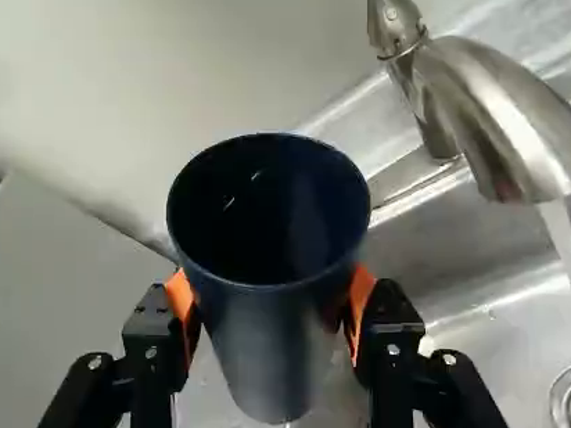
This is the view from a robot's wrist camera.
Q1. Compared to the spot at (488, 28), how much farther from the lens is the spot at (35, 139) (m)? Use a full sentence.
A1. Taking the spot at (488, 28) as the reference, the spot at (35, 139) is farther away by 0.087 m.

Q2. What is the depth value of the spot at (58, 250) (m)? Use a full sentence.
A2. Seen from the camera, the spot at (58, 250) lies at a depth of 0.434 m.

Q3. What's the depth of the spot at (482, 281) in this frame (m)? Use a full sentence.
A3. The distance from the camera to the spot at (482, 281) is 0.474 m.

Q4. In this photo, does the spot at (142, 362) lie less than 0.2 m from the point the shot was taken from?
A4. yes

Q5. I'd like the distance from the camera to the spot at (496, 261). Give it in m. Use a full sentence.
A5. In this image, the depth of the spot at (496, 261) is roughly 0.453 m.

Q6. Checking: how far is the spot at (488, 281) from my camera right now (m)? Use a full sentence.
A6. The spot at (488, 281) lies at roughly 0.472 m from the camera.

